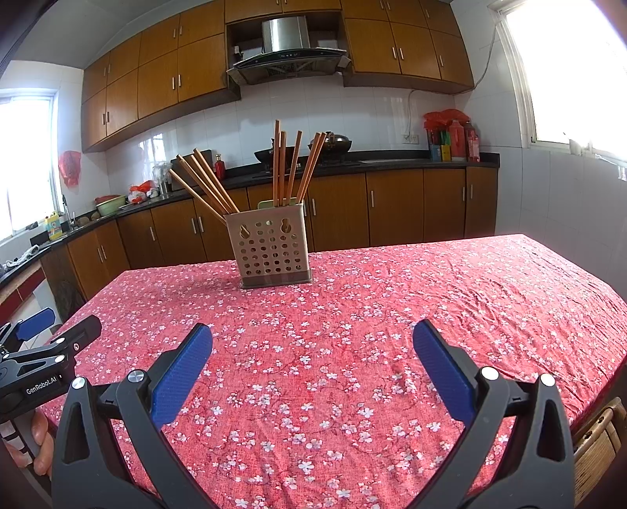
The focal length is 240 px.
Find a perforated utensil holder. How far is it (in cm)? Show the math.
Location: (269, 239)
Edges: (234, 252), (306, 242)
Apparent span = √((306 - 234)² + (252 - 242)²) = 73 px
Real span ≈ 12.8 cm
Distance from the camera = focal length · real span / apparent span = 240 · 12.8 / 73 = 42.1 cm
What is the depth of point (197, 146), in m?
1.813
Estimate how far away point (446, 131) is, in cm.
164.2
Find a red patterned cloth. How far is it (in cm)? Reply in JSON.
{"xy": [314, 403], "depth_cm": 20.2}
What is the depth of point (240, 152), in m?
1.864
